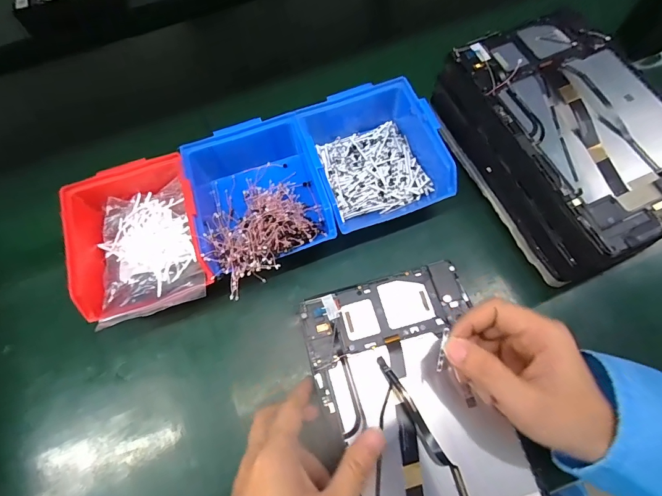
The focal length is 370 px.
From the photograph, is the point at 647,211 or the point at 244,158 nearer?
the point at 647,211

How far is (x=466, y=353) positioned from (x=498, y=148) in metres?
0.205

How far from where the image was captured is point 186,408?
0.348 metres

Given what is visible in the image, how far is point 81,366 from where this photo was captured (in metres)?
0.360

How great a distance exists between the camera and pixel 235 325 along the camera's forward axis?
385 mm

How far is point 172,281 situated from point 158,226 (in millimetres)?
62

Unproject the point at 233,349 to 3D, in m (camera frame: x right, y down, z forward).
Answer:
(-0.098, 0.102, 0.378)

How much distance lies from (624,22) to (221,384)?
0.617 meters

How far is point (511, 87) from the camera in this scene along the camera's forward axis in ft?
1.170

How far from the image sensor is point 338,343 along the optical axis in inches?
13.12

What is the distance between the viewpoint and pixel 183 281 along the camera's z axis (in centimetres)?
34.9

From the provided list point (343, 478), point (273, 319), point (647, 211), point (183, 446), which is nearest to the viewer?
point (343, 478)

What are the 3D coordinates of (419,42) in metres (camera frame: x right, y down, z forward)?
(0.197, -0.457, 0.834)

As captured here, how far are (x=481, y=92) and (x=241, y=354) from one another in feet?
1.137

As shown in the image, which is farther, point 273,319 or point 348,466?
point 273,319

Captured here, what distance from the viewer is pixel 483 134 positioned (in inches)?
14.61

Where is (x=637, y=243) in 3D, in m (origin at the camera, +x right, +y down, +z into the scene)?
(0.237, -0.004, 0.290)

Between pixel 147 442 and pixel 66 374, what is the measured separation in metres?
0.108

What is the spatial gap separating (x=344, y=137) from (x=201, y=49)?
63.4 cm

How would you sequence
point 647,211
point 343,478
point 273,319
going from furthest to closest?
point 273,319, point 647,211, point 343,478

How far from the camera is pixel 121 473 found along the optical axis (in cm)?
32.4

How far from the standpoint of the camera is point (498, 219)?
39.1cm

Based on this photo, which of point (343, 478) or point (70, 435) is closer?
point (343, 478)
